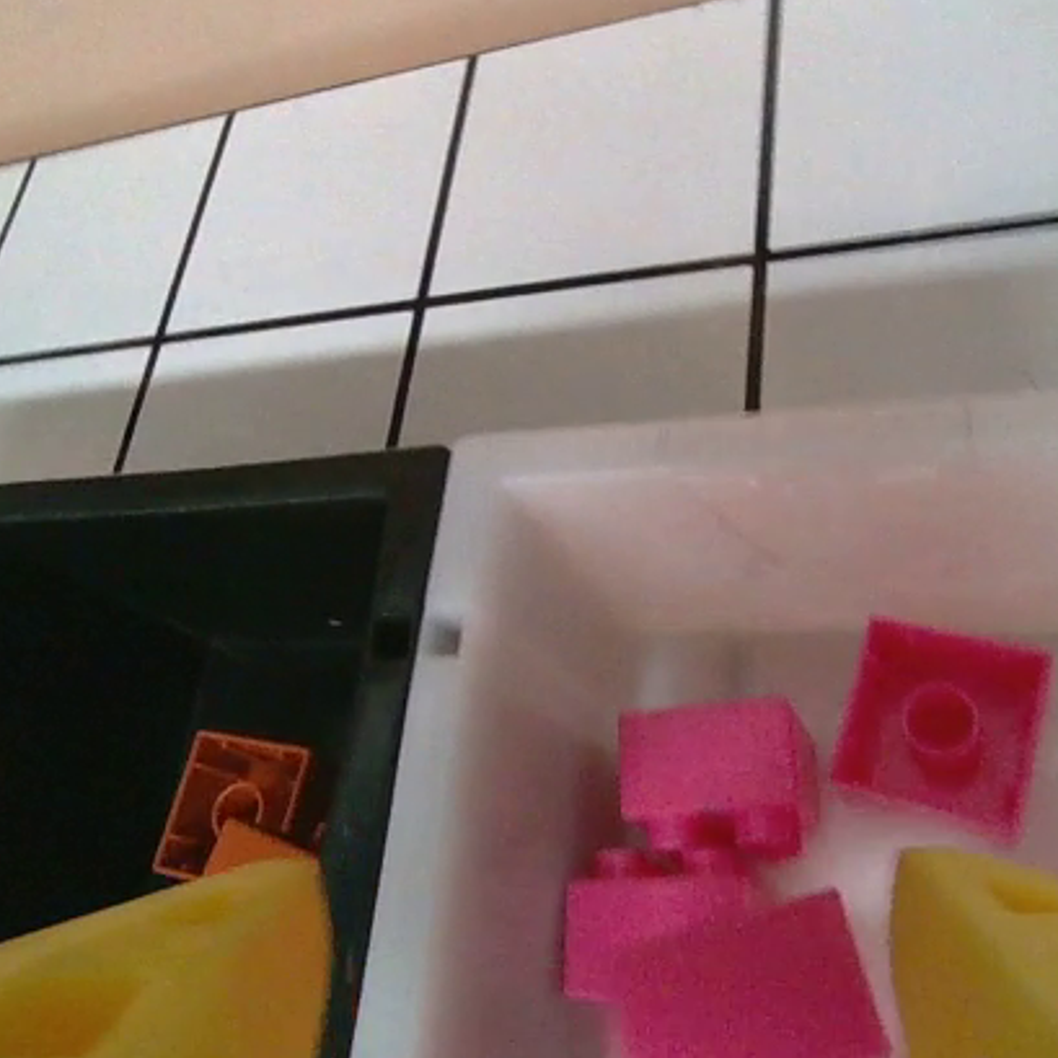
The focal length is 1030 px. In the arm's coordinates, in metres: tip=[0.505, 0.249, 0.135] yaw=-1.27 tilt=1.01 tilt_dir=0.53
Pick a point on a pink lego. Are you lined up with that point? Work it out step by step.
Pink lego: pixel (945, 710)
Going straight down, the gripper lands at: (758, 973)
Offset right in the image ≈ 0.031 m
Offset up in the image ≈ 0.044 m
Image right, in the arm's axes = (cos(yaw), sin(yaw)) = (cos(-1.27), sin(-1.27)) = (0.296, -0.955)
Image up, in the arm's axes = (-sin(yaw), cos(yaw)) = (0.955, 0.296)
Move = offset right · image right + offset up · image up = 0.031 · (0.296, -0.955) + 0.044 · (0.955, 0.296) = (0.051, -0.017) m
Goal = tip + move = (0.505, 0.249) + (0.051, -0.017) = (0.556, 0.232) m
Distance to move = √(0.051² + (-0.017)²) = 0.054 m
Lined up (within 0.02 m)? 0.054 ≥ 0.02, so no
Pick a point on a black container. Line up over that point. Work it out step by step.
Black container: pixel (94, 619)
Going straight down, the gripper lands at: (758, 973)
Offset right in the image ≈ -0.148 m
Offset up in the image ≈ 0.084 m
Image right, in the arm's axes = (cos(yaw), sin(yaw)) = (cos(-1.27), sin(-1.27)) = (0.296, -0.955)
Image up, in the arm's axes = (-sin(yaw), cos(yaw)) = (0.955, 0.296)
Move = offset right · image right + offset up · image up = -0.148 · (0.296, -0.955) + 0.084 · (0.955, 0.296) = (0.036, 0.166) m
Goal = tip + move = (0.505, 0.249) + (0.036, 0.166) = (0.541, 0.415) m
Distance to move = √(0.036² + 0.166²) = 0.170 m
Lined up before moving (within 0.02 m)? 0.170 ≥ 0.02, so no
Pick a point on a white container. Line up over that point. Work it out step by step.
White container: pixel (622, 567)
Going straight down, the gripper lands at: (758, 973)
Offset right in the image ≈ -0.019 m
Offset up in the image ≈ 0.069 m
Image right, in the arm's axes = (cos(yaw), sin(yaw)) = (cos(-1.27), sin(-1.27)) = (0.296, -0.955)
Image up, in the arm's axes = (-sin(yaw), cos(yaw)) = (0.955, 0.296)
Move = offset right · image right + offset up · image up = -0.019 · (0.296, -0.955) + 0.069 · (0.955, 0.296) = (0.060, 0.039) m
Goal = tip + move = (0.505, 0.249) + (0.060, 0.039) = (0.565, 0.288) m
Distance to move = √(0.060² + 0.039²) = 0.072 m
Lined up before moving (within 0.02 m)? 0.072 ≥ 0.02, so no
